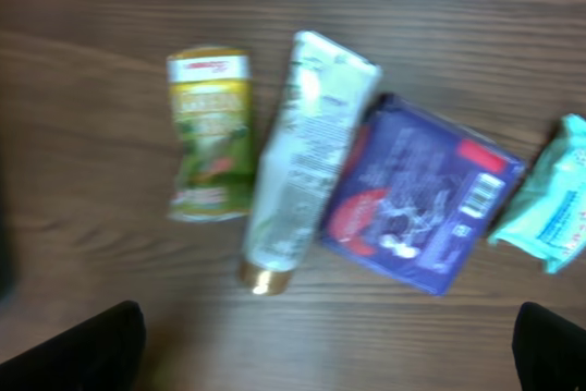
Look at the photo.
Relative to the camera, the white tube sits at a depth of 11 in.
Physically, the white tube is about 8 in in length.
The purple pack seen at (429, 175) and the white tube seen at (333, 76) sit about 4 in from each other.
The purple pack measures 5 in across.
